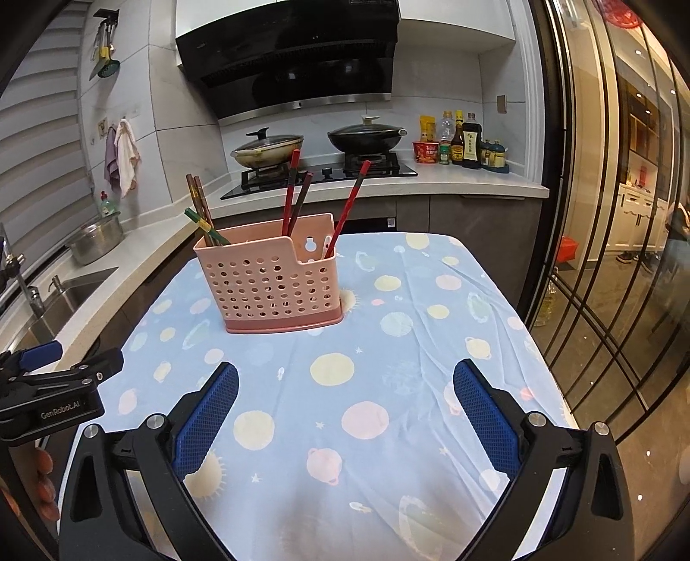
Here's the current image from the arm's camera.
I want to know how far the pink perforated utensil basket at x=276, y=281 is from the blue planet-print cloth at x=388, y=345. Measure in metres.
Somewhere around 0.167 meters.
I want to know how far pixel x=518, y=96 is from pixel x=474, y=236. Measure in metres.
Somewhere around 0.713 meters.
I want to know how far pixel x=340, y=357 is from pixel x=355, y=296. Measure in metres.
Somewhere around 0.128 meters.
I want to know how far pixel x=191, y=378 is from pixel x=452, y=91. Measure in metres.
Somewhere around 1.594 meters.
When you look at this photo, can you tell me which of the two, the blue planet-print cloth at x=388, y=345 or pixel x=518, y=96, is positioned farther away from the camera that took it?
Pixel x=518, y=96 is further.
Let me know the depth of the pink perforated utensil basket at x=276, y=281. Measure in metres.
Maybe 0.334 meters.
